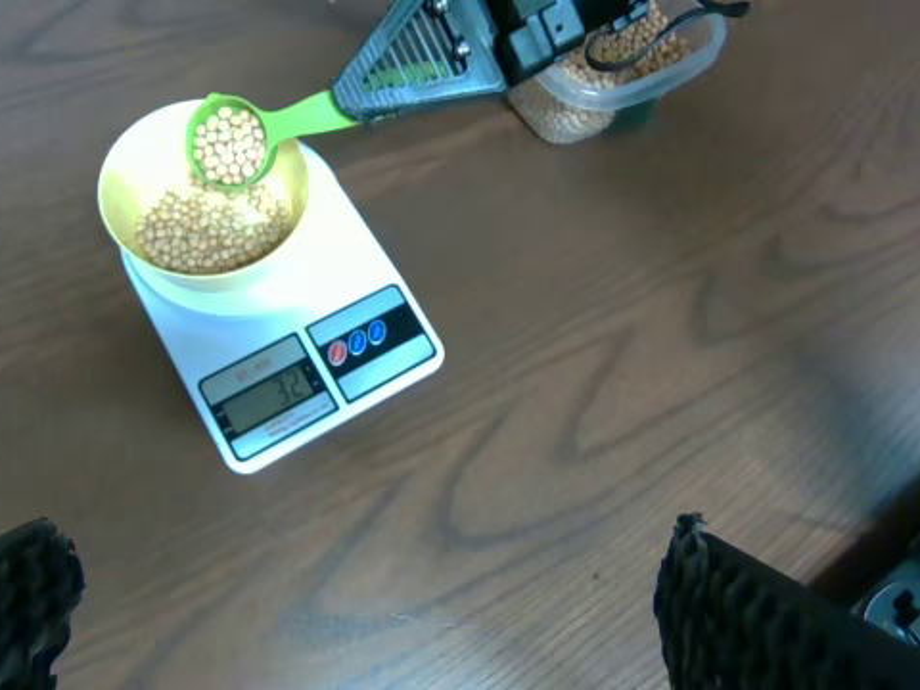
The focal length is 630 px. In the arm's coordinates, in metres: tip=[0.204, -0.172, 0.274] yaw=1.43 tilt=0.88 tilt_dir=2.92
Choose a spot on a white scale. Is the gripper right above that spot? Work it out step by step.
White scale: pixel (299, 347)
Where the gripper would land: (323, 605)
Error right in the picture: about -0.022 m
Error up in the picture: about 0.145 m
Picture right, in the arm's axes = (cos(yaw), sin(yaw)) = (cos(1.43), sin(1.43)) = (0.140, 0.990)
Picture up, in the arm's axes = (-sin(yaw), cos(yaw)) = (-0.990, 0.140)
Move = error right * picture right + error up * picture up = -0.022 * (0.140, 0.990) + 0.145 * (-0.990, 0.140) = (-0.147, -0.001) m
Target = tip + move = (0.204, -0.172) + (-0.147, -0.001) = (0.057, -0.173) m
Distance to move = sqrt((-0.147)^2 + (-0.001)^2) = 0.147 m
Lined up (within 0.02 m)? 0.147 >= 0.02, so no
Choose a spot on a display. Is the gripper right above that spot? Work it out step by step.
Display: pixel (278, 391)
Where the gripper would land: (323, 605)
Error right in the picture: about -0.032 m
Error up in the picture: about 0.118 m
Picture right, in the arm's axes = (cos(yaw), sin(yaw)) = (cos(1.43), sin(1.43)) = (0.140, 0.990)
Picture up, in the arm's axes = (-sin(yaw), cos(yaw)) = (-0.990, 0.140)
Move = error right * picture right + error up * picture up = -0.032 * (0.140, 0.990) + 0.118 * (-0.990, 0.140) = (-0.121, -0.015) m
Target = tip + move = (0.204, -0.172) + (-0.121, -0.015) = (0.083, -0.187) m
Distance to move = sqrt((-0.121)^2 + (-0.015)^2) = 0.122 m
Lined up (within 0.02 m)? 0.122 >= 0.02, so no
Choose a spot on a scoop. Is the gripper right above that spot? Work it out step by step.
Scoop: pixel (313, 115)
Where the gripper would land: (323, 605)
Error right in the picture: about -0.018 m
Error up in the picture: about 0.217 m
Picture right, in the arm's axes = (cos(yaw), sin(yaw)) = (cos(1.43), sin(1.43)) = (0.140, 0.990)
Picture up, in the arm's axes = (-sin(yaw), cos(yaw)) = (-0.990, 0.140)
Move = error right * picture right + error up * picture up = -0.018 * (0.140, 0.990) + 0.217 * (-0.990, 0.140) = (-0.217, 0.013) m
Target = tip + move = (0.204, -0.172) + (-0.217, 0.013) = (-0.013, -0.159) m
Distance to move = sqrt((-0.217)^2 + 0.013^2) = 0.217 m
Lined up (within 0.02 m)? 0.217 >= 0.02, so no
